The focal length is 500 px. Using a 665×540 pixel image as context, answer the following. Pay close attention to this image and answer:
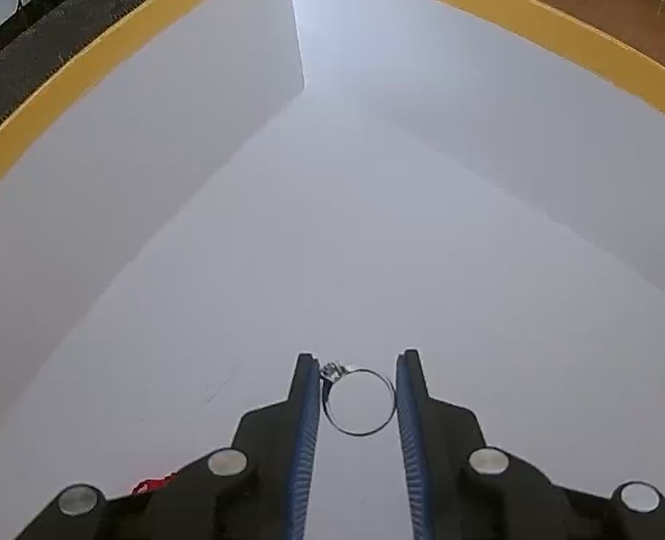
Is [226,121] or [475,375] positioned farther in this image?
[226,121]

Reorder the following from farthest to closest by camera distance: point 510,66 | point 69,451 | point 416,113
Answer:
point 416,113, point 69,451, point 510,66

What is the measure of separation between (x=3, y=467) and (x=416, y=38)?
26.9 cm

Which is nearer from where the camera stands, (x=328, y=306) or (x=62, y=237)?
(x=62, y=237)

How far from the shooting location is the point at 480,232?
0.721ft

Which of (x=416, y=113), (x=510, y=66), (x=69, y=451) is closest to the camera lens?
(x=510, y=66)

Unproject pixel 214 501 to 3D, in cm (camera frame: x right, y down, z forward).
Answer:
(-1.9, 3.6, 6.9)

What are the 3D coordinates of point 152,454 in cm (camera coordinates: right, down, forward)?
(-7.6, 7.7, 18.5)

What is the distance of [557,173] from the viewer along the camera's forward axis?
0.628ft

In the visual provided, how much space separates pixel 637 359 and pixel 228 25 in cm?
23.2

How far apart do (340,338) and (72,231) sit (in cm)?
12.0

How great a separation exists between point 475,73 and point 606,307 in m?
0.120

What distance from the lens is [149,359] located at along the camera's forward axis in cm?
20.3

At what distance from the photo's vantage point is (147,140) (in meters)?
0.190

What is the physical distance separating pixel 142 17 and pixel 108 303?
12.9 cm

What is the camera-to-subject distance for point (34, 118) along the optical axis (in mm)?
138

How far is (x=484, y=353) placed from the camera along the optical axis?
0.196 m

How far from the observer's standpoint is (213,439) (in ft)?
0.616

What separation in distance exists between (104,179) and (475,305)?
164 millimetres

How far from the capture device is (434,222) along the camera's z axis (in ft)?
0.732

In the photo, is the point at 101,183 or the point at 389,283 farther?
the point at 389,283

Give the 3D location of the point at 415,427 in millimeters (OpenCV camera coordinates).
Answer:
(16, 30, 90)

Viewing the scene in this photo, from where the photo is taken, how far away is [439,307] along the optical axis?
0.206m
